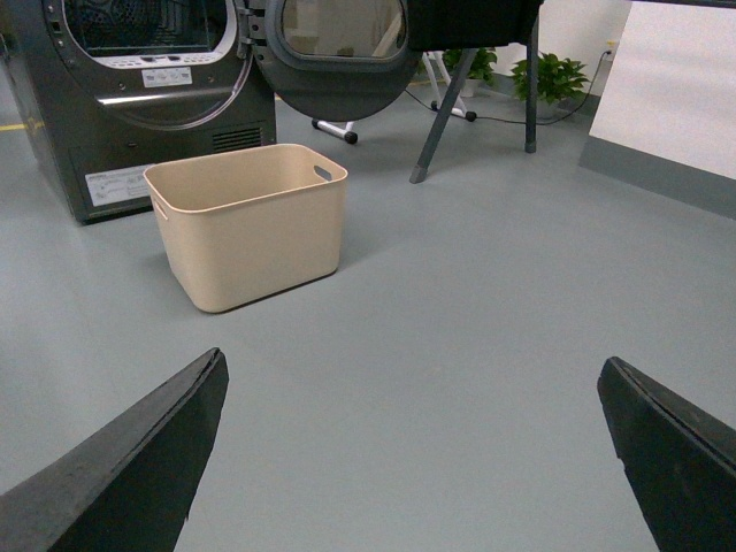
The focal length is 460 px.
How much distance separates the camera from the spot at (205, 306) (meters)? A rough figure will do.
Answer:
0.94m
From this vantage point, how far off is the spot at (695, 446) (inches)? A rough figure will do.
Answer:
3in
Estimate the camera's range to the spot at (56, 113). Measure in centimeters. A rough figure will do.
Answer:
107cm
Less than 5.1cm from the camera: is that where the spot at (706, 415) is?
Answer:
no
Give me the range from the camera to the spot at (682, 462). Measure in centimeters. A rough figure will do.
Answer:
8cm
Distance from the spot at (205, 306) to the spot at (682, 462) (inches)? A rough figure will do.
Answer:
37in
